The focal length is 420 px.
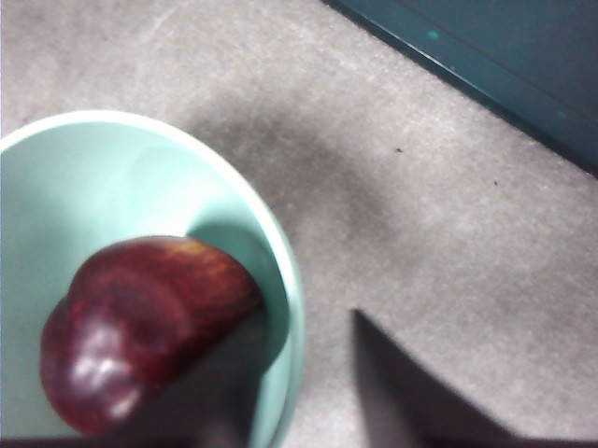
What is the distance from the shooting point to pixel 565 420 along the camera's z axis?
0.14m

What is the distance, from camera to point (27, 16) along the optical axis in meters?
0.19

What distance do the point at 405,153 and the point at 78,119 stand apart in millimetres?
106

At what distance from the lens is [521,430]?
0.14 meters

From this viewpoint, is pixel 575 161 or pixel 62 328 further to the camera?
pixel 575 161

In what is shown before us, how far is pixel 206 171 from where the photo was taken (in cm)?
14.0

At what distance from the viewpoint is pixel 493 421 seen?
0.07 metres

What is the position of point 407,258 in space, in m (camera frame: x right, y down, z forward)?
(0.036, 0.013, 0.150)

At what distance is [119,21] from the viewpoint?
17.7cm

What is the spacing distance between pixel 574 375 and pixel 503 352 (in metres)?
0.02

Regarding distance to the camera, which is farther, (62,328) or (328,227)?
(328,227)

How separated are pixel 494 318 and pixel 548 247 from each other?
3.0cm

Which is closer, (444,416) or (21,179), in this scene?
(444,416)

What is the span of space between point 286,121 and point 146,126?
5.6 cm

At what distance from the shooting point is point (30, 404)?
5.83 inches

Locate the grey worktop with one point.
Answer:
[448, 205]

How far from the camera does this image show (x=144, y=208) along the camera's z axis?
0.16m

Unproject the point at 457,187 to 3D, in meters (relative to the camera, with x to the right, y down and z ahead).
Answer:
(0.052, -0.012, 0.147)

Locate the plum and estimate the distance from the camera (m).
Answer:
(140, 330), 0.107 m
